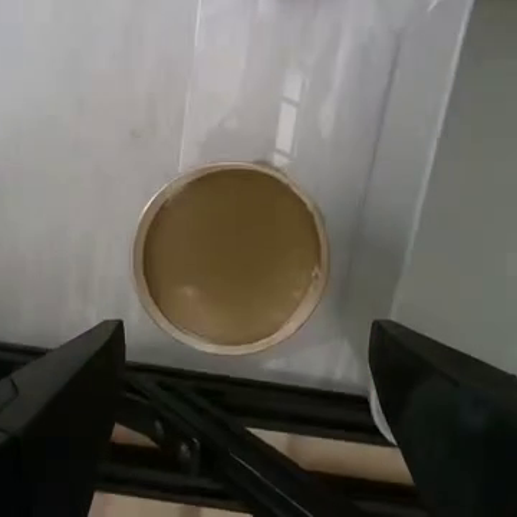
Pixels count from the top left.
Relative to the jaws and in their own frame, the tan-lidded jar is 0.00m to the left, 0.01m up and 0.04m forward.
